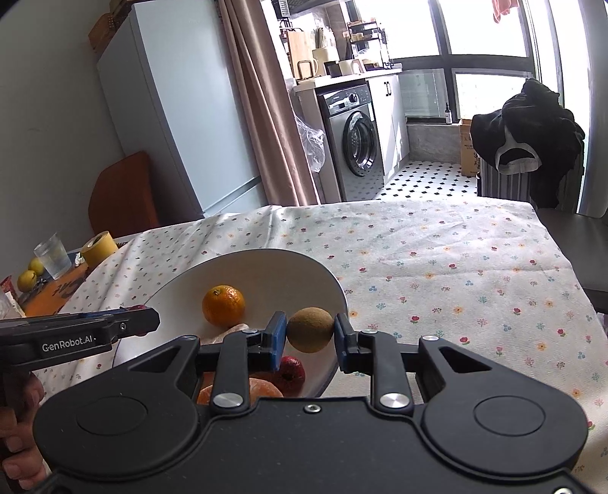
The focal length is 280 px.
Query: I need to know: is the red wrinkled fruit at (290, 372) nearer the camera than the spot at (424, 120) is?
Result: yes
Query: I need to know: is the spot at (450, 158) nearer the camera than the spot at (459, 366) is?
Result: no
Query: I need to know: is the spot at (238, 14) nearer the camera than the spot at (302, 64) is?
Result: yes
